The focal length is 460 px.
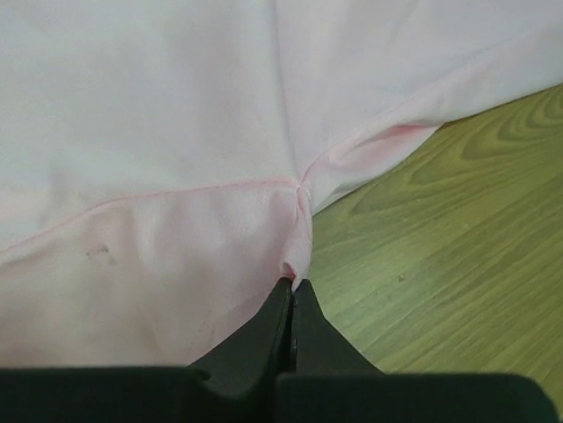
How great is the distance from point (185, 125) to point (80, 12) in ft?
0.232

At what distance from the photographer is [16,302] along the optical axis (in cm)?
19.0

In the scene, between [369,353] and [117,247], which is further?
[369,353]

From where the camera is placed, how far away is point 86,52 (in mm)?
220

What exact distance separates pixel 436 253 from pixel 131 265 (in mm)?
171

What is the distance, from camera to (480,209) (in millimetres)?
286

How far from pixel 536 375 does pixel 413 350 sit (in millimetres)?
98

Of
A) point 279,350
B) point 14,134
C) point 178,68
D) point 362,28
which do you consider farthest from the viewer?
point 362,28

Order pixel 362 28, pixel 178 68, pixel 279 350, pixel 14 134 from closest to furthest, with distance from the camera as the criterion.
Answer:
pixel 279 350 < pixel 14 134 < pixel 178 68 < pixel 362 28

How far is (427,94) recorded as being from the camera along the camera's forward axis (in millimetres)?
271

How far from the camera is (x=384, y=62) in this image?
27.3cm

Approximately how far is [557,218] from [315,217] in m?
0.185

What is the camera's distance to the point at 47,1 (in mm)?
220

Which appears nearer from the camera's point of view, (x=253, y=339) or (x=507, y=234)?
(x=253, y=339)

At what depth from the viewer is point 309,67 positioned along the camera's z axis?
0.256 meters

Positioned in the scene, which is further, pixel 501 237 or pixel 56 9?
pixel 501 237

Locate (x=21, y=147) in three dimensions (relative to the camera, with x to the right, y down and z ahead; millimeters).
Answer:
(-111, -27, 204)

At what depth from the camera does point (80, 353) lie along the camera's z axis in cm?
19.4

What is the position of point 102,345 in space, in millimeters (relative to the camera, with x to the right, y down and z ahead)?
(-76, 57, 197)

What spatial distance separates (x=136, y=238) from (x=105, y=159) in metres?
0.038

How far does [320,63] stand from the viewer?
25.8 cm

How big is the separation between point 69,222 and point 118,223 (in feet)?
0.064

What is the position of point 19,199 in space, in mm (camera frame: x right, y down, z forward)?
(-109, -5, 198)
